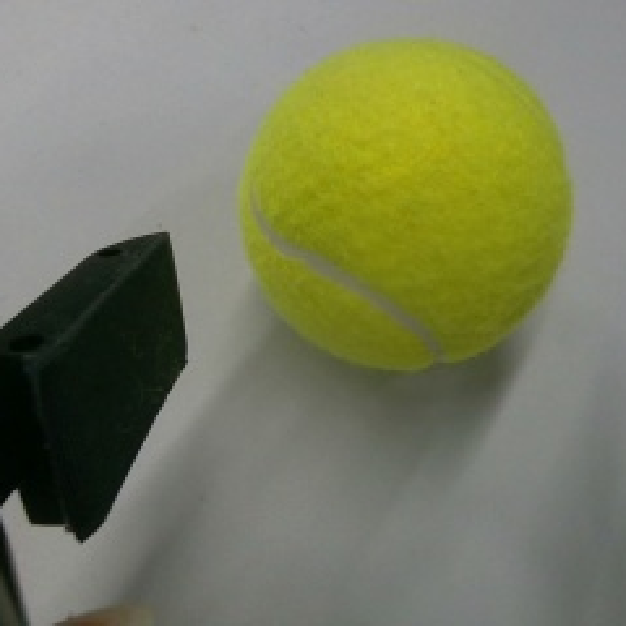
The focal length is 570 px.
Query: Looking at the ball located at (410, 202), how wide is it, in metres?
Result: 0.061 m
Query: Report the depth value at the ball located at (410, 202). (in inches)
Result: 3.5 in
